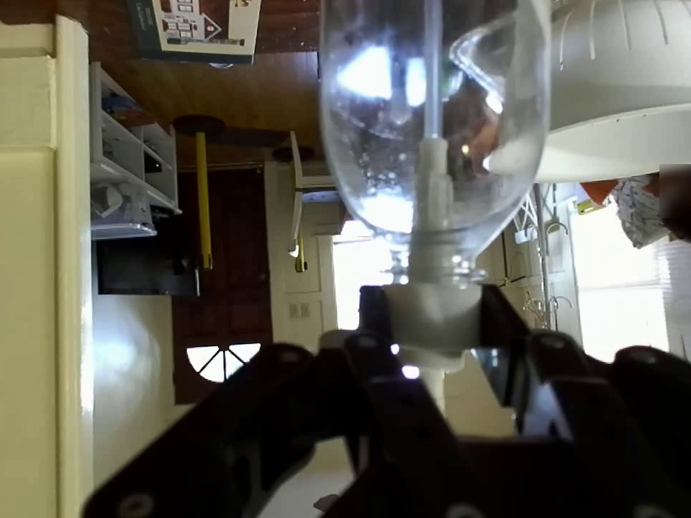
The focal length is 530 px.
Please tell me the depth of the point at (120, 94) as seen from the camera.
About 281.5 cm
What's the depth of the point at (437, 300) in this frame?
About 14.9 cm
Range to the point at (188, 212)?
About 386.1 cm
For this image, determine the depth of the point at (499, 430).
About 452.0 cm
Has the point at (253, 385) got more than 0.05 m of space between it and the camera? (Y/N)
Y
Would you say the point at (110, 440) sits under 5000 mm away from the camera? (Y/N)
Y
